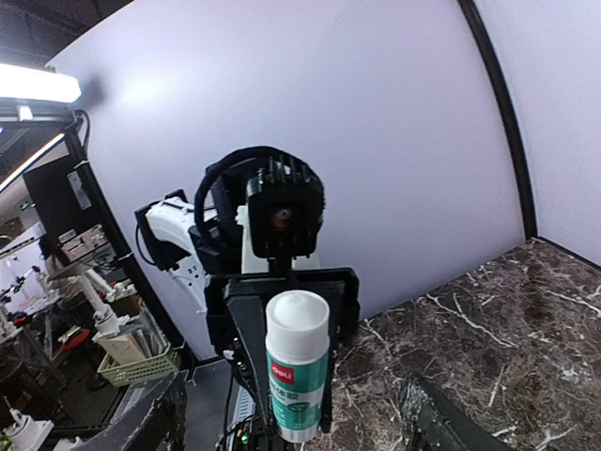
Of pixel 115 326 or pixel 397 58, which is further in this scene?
pixel 115 326

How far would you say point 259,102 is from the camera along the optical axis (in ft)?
2.13

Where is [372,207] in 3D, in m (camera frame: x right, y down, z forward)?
(0.183, -0.043, 0.714)

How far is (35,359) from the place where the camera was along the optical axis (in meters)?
2.39

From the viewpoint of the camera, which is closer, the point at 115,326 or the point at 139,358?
the point at 139,358

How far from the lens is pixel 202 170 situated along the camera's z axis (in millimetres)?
685

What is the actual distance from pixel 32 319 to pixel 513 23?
158.44 inches

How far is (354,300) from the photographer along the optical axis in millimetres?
213

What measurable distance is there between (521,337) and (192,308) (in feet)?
2.44

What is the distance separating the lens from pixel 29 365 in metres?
2.28

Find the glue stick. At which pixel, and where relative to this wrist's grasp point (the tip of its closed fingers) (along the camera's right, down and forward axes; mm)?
(298, 376), offset (2, 2, 14)

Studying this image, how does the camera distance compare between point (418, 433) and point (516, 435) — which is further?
point (516, 435)

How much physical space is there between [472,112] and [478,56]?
0.483 feet

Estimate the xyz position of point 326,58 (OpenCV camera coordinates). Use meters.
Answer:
(0.075, -0.360, 0.628)

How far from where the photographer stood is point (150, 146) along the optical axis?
2.190ft

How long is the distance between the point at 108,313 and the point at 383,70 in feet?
4.43

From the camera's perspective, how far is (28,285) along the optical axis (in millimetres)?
2742

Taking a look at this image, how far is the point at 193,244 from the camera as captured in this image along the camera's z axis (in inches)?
13.68
